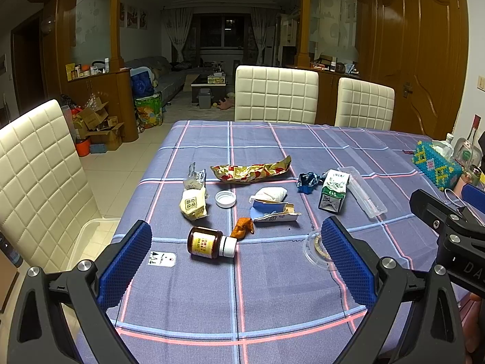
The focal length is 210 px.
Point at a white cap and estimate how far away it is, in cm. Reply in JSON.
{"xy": [225, 199], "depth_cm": 41.4}
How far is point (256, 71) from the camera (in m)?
0.897
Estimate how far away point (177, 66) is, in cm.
533.0
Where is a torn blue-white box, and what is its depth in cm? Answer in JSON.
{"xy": [272, 212], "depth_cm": 36.2}
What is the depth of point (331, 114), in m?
2.180
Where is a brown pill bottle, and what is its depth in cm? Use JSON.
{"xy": [210, 243], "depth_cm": 28.1}
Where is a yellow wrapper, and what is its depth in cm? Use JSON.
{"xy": [193, 204], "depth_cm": 36.1}
